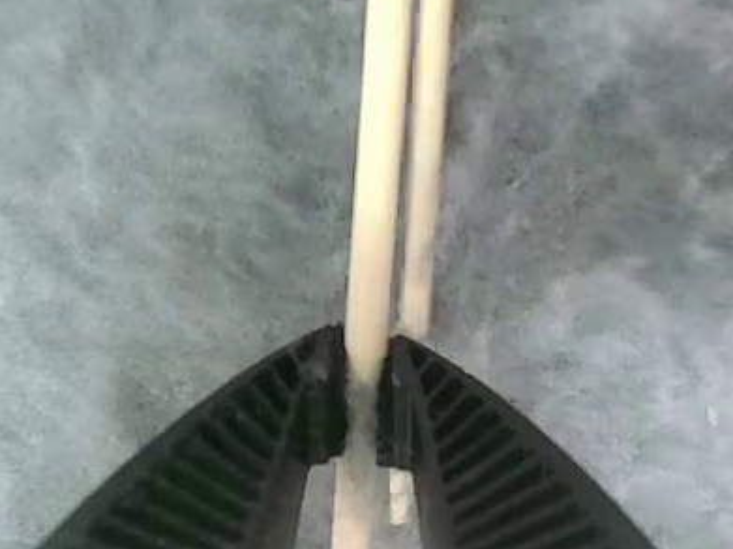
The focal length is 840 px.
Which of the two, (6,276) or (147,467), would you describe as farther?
(6,276)

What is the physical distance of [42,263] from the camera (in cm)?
18.7

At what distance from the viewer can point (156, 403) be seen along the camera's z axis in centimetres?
19.4

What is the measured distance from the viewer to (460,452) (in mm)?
110

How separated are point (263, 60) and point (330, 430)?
0.08 metres

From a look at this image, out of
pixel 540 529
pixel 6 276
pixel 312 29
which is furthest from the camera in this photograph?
pixel 6 276

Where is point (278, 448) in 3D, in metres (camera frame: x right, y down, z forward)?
(-0.011, 0.022, 0.108)

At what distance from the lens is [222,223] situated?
0.585ft

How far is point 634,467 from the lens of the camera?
0.600ft

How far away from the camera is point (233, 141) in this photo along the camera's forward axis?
0.17m

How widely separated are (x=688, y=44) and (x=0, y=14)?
134mm

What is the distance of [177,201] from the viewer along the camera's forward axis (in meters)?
0.18

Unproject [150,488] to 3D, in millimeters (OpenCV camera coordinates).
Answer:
(-24, 24, 99)

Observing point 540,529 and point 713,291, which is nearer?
point 540,529

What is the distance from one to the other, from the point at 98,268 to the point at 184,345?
25 mm

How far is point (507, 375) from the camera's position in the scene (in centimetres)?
18.0

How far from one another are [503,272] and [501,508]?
0.261 feet
